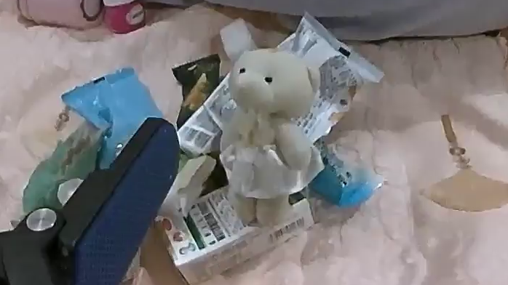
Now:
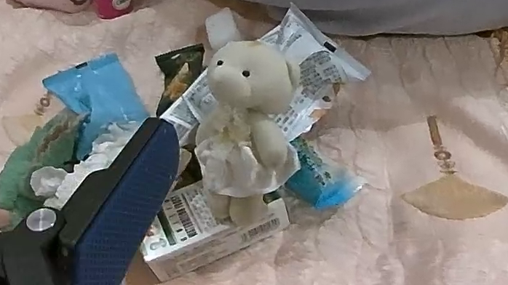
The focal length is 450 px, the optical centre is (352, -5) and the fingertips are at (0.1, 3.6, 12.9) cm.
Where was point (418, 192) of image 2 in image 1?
[436, 187]
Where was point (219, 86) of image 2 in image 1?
[243, 92]
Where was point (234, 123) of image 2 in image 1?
[258, 128]
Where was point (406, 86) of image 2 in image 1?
[419, 87]
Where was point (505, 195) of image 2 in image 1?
out of view
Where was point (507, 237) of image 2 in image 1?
out of view
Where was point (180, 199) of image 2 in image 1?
[207, 204]
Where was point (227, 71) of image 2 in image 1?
[250, 78]
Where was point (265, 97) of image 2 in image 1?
[287, 101]
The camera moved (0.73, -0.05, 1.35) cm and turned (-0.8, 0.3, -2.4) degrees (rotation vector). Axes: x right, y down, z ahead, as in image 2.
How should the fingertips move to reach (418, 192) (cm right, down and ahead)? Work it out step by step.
Same point in image 1: (436, 187)
Lens distortion: too large to triangulate
Depth ≈ 29.8 cm
Right of the camera ≈ 4.7 cm
Down from the camera ≈ 14.1 cm
Offset = (right, down, depth) − fingertips = (4.7, 14.1, 29.8) − (0.1, 3.6, 12.9) = (4.6, 10.5, 16.9) cm
Between the fingers? no
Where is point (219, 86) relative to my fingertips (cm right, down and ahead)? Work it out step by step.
Same point in image 1: (243, 92)
Lens distortion: too large to triangulate
Depth ≈ 25.8 cm
Right of the camera ≈ -8.0 cm
Down from the camera ≈ 5.4 cm
Offset = (right, down, depth) − fingertips = (-8.0, 5.4, 25.8) − (0.1, 3.6, 12.9) = (-8.1, 1.8, 12.9) cm
Between the fingers? no
